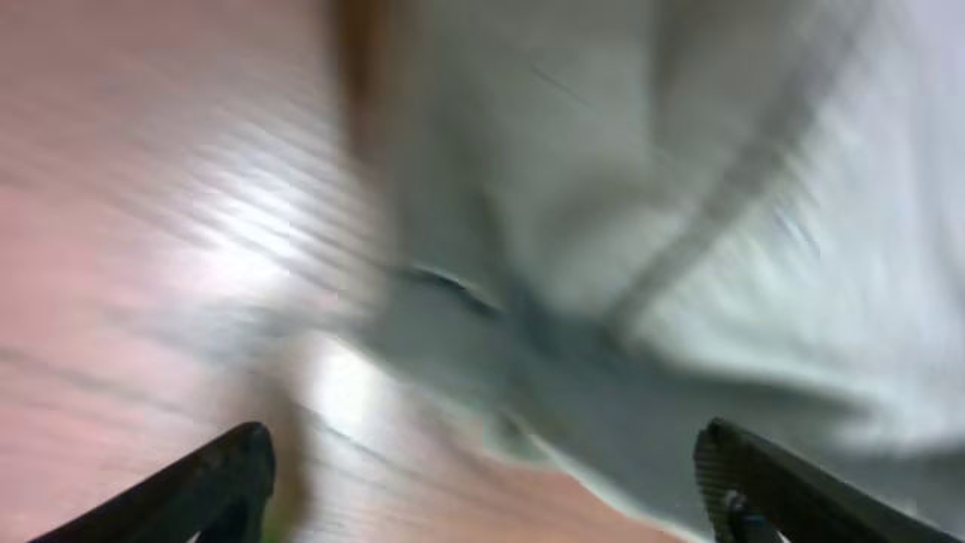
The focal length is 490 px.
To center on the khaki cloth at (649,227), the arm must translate right.
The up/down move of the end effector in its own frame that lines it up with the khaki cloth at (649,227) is 1mm up.
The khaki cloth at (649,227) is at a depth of 200mm.
